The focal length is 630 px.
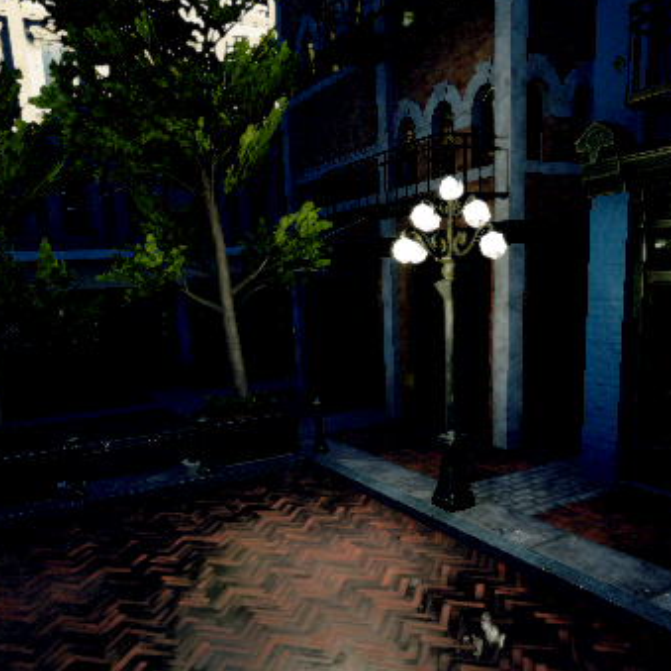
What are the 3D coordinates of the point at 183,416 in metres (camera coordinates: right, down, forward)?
(-3.29, 1.82, 13.46)

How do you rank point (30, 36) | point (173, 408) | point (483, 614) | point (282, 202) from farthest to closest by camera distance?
point (282, 202) → point (30, 36) → point (173, 408) → point (483, 614)

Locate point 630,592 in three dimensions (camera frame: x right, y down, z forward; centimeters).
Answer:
(249, 219, 515)

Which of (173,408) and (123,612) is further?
(173,408)

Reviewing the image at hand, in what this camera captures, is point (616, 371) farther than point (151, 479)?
No

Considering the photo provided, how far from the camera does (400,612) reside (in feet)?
17.2

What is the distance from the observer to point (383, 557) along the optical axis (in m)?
6.35

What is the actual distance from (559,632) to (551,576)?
0.75 meters

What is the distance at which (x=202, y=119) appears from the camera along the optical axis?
828 centimetres

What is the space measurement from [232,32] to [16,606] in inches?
646

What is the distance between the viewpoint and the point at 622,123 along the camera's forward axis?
300 inches

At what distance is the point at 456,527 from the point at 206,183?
5.85 meters

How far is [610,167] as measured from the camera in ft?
24.6

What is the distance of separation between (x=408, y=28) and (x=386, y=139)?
197 centimetres

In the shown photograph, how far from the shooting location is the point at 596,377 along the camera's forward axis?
7.95 metres

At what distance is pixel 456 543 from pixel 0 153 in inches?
274

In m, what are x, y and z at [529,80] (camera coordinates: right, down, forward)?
(2.77, -3.56, 9.72)

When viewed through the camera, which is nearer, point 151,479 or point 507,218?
point 151,479

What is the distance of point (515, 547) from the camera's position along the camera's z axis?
611 centimetres

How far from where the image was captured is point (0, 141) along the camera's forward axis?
772 centimetres

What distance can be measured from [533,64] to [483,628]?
314 inches

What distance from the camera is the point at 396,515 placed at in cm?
751

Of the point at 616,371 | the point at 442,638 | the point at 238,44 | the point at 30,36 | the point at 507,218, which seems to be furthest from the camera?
the point at 30,36
